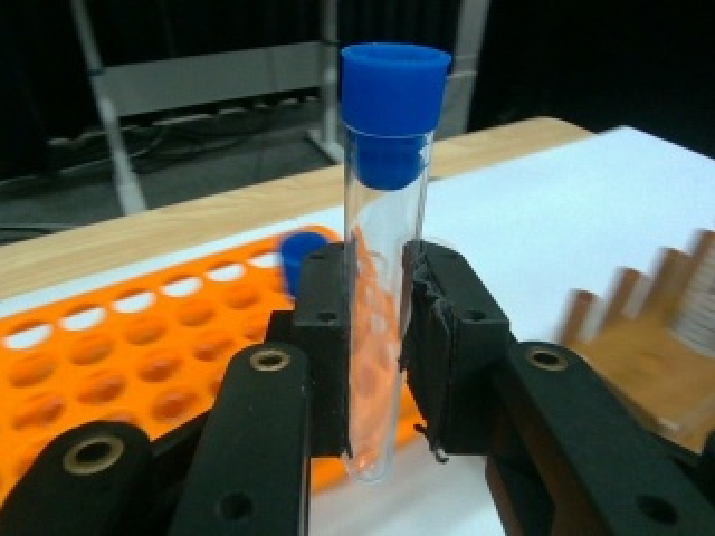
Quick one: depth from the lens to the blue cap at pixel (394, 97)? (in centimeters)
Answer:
6.2
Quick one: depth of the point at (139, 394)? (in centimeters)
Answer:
18.1
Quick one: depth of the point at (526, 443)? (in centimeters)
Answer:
6.4
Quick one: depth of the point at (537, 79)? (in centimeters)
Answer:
129.8
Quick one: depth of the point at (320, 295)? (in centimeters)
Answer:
8.6
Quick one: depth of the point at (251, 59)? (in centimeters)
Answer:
160.9
